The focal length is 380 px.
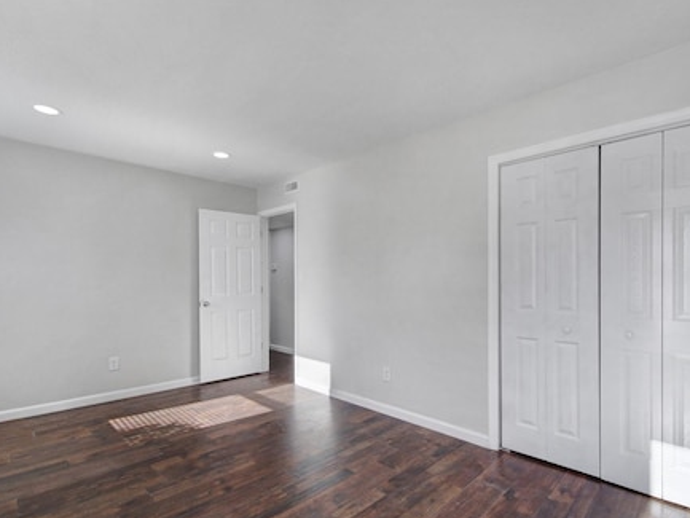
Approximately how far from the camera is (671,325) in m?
1.99

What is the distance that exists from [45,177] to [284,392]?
3152mm

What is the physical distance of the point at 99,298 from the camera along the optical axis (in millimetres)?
4041

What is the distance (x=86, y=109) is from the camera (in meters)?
2.99

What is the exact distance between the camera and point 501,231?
8.96 ft

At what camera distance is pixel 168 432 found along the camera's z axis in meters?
3.14

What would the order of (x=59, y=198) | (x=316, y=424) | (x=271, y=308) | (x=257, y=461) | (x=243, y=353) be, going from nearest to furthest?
(x=257, y=461)
(x=316, y=424)
(x=59, y=198)
(x=243, y=353)
(x=271, y=308)

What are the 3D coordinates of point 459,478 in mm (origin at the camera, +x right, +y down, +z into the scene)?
(734, 1396, 2277)

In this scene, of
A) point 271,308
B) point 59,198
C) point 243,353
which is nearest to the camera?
point 59,198

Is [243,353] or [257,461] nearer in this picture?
[257,461]

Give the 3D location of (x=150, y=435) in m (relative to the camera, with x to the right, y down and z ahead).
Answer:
(-1.57, 1.45, 3.09)

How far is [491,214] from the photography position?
2.77m

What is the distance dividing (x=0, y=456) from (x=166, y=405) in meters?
1.26

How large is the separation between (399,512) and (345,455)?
2.43 feet

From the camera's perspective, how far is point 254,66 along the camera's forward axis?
2354 millimetres

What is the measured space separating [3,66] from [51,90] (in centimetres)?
29

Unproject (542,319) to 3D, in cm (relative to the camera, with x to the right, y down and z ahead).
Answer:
(136, 42, 250)

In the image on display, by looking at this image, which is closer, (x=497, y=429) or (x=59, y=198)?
(x=497, y=429)

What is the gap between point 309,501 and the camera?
2.09m

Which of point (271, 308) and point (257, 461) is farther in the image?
point (271, 308)

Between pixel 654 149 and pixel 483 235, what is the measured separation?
110 cm

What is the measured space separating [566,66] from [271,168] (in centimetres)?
300

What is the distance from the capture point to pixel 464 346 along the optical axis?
2898 mm
